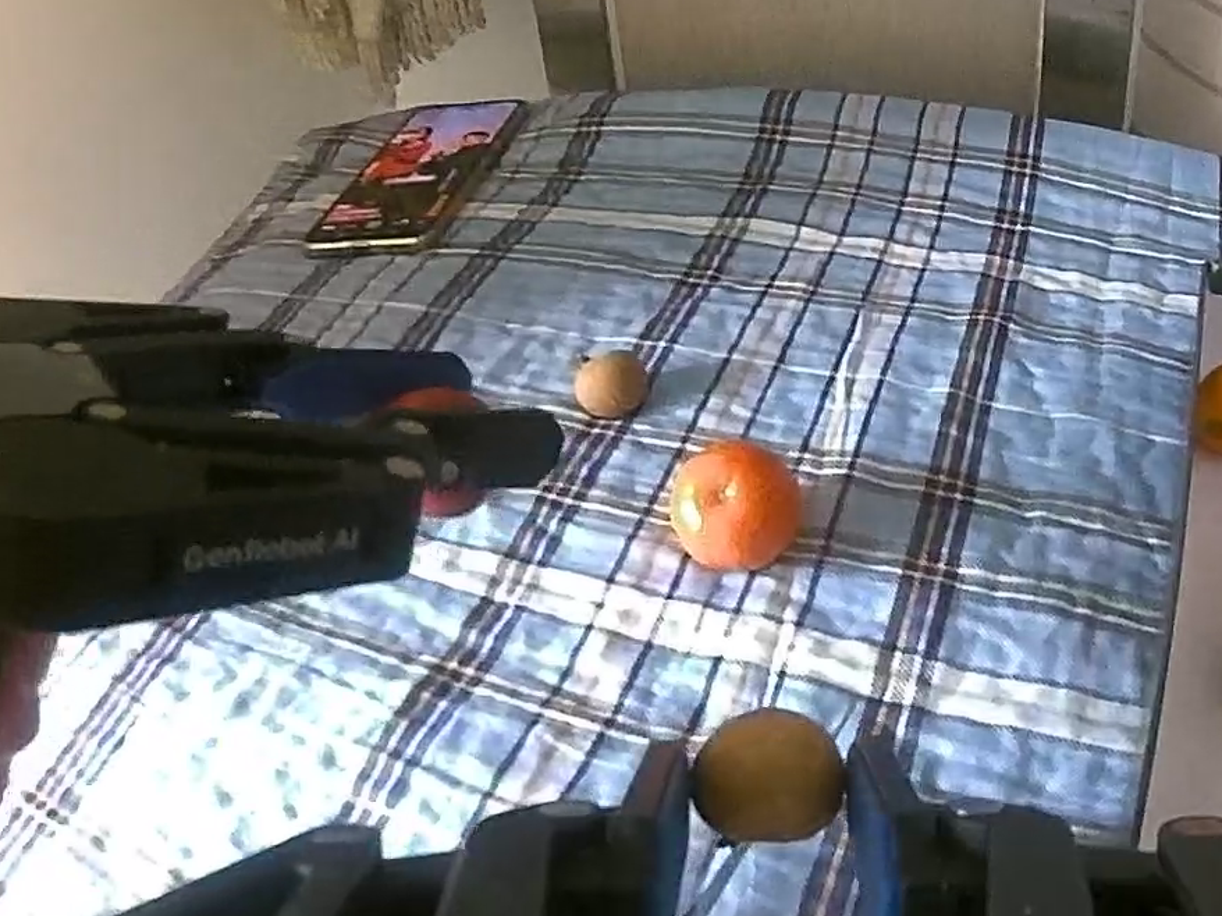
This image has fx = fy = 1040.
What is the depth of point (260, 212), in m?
0.555
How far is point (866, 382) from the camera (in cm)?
37.7
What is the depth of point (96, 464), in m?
0.140
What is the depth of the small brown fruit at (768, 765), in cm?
14.2
